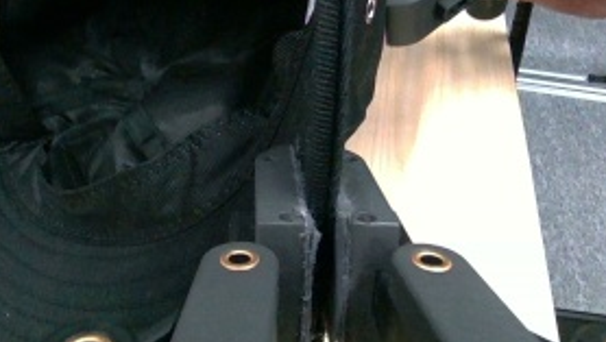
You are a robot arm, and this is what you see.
Question: How far is the spot at x=596, y=120 from where the picture was taken, in cm? Tell me briefly.
Answer: Depth: 117.0 cm.

Question: am i right that the spot at x=589, y=57 is further from camera than the spot at x=66, y=77
Answer: Yes

Question: Compute the norm of the vector from the spot at x=596, y=120 to the spot at x=524, y=140. [cm] Tell me briefly.
Answer: Around 106.3 cm, point to point.

Question: Straight-line distance, the spot at x=1, y=166 to the spot at x=458, y=231, in cm? Tell me briefly.
Answer: Close to 23.9 cm.

Question: Please report the distance between the lens and the spot at x=524, y=140. [cm] Answer in a sentence.
Answer: The depth is 27.6 cm.

Question: i need the depth for the spot at x=1, y=166
[cm] Tell me briefly.
Answer: 24.0 cm from the camera.

